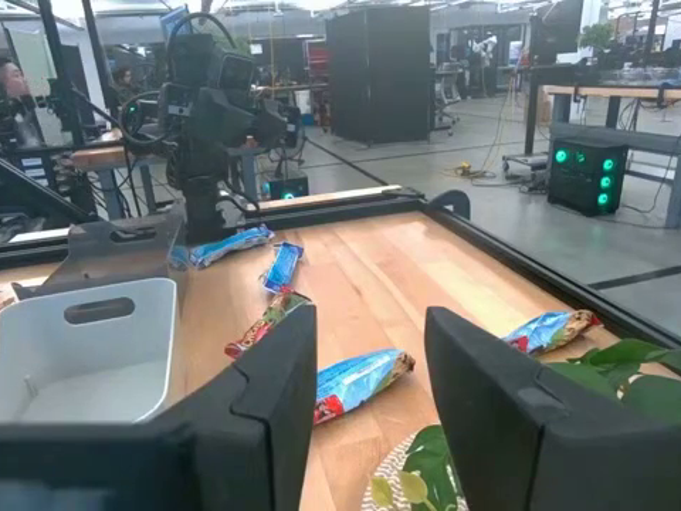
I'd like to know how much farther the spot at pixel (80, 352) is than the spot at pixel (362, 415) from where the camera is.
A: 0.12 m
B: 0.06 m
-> B: 0.06 m
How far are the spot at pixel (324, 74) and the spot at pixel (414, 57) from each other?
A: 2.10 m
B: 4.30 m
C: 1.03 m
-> C: 1.03 m
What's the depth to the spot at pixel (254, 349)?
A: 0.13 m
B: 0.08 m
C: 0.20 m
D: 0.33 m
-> B: 0.08 m
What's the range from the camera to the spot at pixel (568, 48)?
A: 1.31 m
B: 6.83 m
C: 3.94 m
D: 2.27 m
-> C: 3.94 m
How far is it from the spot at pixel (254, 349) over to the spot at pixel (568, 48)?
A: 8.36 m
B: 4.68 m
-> B: 4.68 m
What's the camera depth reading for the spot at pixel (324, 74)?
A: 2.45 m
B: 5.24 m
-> B: 5.24 m
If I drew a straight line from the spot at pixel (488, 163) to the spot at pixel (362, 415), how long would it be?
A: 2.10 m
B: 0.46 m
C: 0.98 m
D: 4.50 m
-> D: 4.50 m
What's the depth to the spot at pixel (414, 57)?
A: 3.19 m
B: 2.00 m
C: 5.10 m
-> C: 5.10 m
